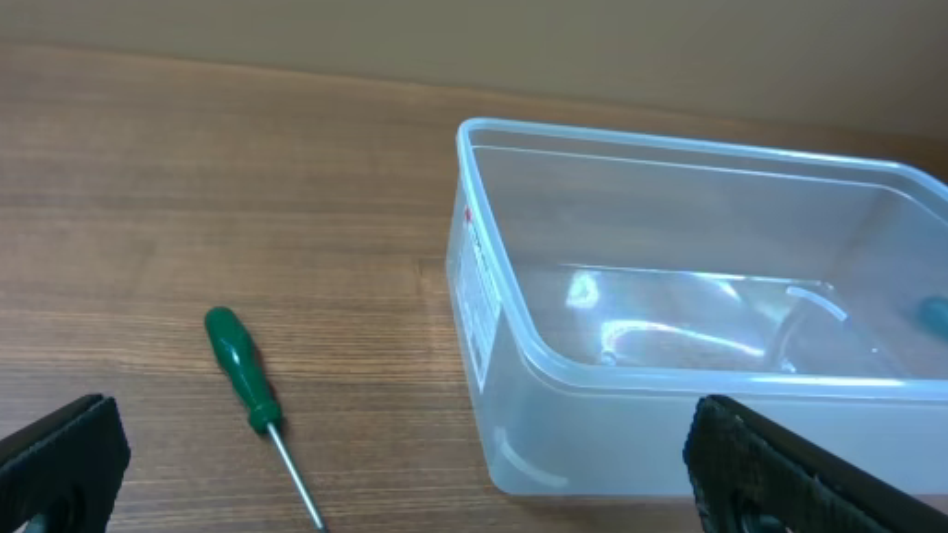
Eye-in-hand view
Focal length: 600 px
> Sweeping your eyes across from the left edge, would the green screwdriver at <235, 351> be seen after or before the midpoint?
before
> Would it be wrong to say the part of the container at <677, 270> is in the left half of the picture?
yes
